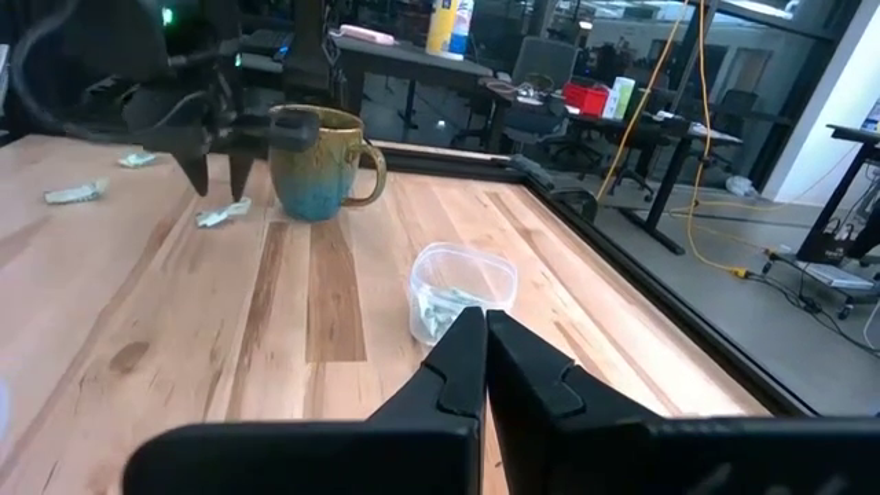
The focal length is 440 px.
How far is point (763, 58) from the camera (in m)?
3.99
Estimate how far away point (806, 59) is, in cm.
400.2
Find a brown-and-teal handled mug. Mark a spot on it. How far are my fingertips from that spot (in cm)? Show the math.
Where the fingertips would meet: pixel (490, 325), depth ≈ 10.9 cm
Brown-and-teal handled mug: pixel (312, 172), depth ≈ 47.0 cm
Ahead = object depth - fingertip depth = 47.0 - 10.9 = 36.1 cm
Right of the fingertips ≈ -15.4 cm
Down from the fingertips ≈ -10.1 cm
Total distance = √(ahead² + right² + down²) = √(36.1² + (-15.4)² + (-10.1)²) = 40.5 cm
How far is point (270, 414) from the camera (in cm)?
27.1
